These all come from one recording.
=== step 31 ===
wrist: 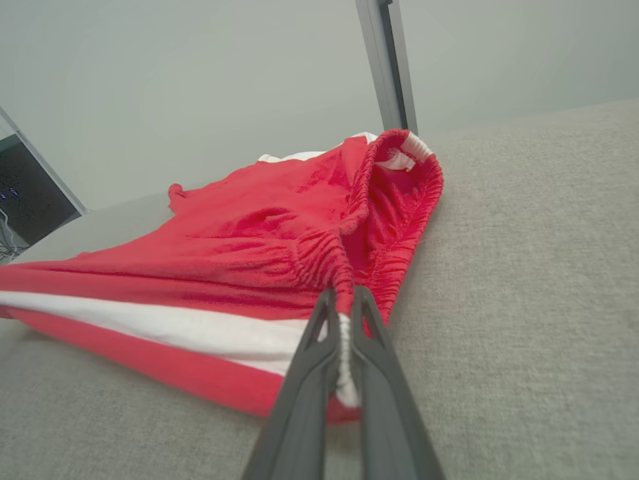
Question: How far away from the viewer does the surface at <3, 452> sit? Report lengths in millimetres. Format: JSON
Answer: {"answer_mm": 184}

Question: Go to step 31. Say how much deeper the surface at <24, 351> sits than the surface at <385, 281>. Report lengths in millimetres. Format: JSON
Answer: {"answer_mm": 112}

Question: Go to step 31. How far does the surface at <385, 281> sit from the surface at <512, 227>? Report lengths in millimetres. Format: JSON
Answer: {"answer_mm": 90}

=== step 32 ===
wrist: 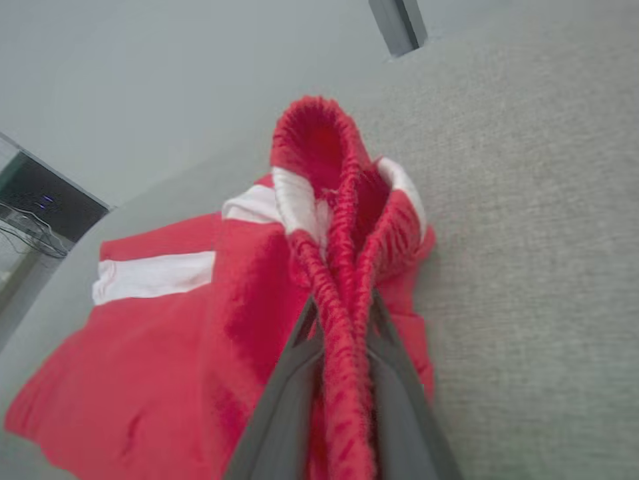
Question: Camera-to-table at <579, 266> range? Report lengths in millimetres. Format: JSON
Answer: {"answer_mm": 97}

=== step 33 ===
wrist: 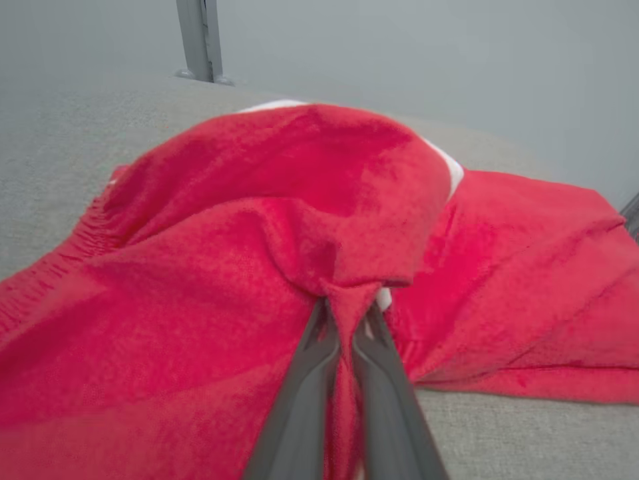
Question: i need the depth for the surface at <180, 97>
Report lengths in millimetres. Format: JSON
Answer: {"answer_mm": 318}

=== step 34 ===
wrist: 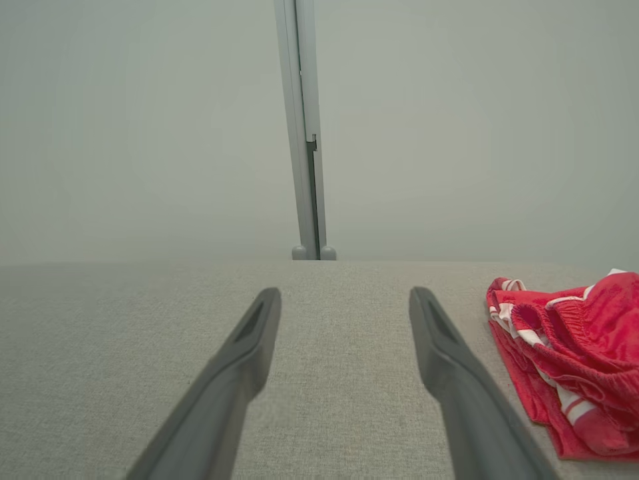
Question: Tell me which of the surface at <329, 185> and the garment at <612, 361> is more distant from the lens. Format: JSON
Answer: {"answer": "surface at <329, 185>"}

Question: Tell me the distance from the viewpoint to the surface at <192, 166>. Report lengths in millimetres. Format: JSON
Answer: {"answer_mm": 801}

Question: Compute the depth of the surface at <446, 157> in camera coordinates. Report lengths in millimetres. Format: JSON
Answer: {"answer_mm": 709}

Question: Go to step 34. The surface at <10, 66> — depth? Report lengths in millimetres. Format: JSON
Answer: {"answer_mm": 762}

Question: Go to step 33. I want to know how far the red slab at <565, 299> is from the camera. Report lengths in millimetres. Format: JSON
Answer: {"answer_mm": 145}

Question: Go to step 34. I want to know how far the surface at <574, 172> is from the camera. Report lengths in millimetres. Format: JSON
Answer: {"answer_mm": 678}

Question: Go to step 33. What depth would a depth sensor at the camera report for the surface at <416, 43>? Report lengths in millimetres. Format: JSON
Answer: {"answer_mm": 584}

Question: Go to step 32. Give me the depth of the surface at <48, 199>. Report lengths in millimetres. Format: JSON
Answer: {"answer_mm": 1686}

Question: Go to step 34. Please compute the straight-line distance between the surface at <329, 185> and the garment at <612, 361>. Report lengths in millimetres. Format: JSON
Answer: {"answer_mm": 640}

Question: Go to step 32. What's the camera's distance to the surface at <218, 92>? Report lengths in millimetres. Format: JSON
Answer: {"answer_mm": 710}

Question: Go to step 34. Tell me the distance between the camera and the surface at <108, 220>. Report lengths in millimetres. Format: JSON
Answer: {"answer_mm": 887}

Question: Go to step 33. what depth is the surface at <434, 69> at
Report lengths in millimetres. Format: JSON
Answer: {"answer_mm": 608}

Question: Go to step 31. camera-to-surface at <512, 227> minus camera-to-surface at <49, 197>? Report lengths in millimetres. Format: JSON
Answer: {"answer_mm": -1586}

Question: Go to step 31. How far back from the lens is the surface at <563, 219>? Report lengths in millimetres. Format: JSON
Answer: {"answer_mm": 173}

